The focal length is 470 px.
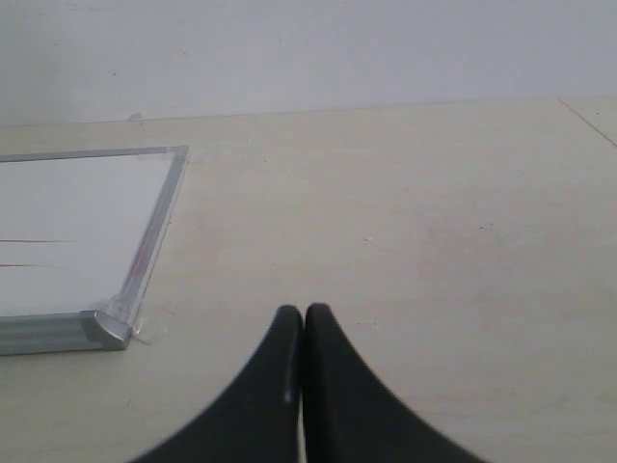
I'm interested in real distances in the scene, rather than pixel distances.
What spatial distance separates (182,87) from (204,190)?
224 millimetres

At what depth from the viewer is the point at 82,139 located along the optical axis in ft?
2.097

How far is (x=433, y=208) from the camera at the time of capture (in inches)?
17.59

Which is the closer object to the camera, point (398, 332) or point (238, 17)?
point (398, 332)

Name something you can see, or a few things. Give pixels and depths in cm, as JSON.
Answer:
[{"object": "tabletop", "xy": [434, 242], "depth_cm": 40.6}]

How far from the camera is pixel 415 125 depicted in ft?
1.976

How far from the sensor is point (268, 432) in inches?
2.60

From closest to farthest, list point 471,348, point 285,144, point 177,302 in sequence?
1. point 471,348
2. point 177,302
3. point 285,144

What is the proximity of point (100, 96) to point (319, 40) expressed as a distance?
315 mm

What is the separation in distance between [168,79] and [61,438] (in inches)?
19.30

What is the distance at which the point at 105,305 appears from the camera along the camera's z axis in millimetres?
341

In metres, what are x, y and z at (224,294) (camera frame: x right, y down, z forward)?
(-0.065, 0.064, 0.369)

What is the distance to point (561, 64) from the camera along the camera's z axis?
24.85 inches

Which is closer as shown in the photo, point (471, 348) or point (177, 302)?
point (471, 348)

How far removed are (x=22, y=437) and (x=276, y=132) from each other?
16.95 inches

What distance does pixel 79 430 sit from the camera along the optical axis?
28.1 cm

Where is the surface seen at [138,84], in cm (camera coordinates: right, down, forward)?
(-23.2, -17.6, 65.7)

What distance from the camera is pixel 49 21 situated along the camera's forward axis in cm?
60.8
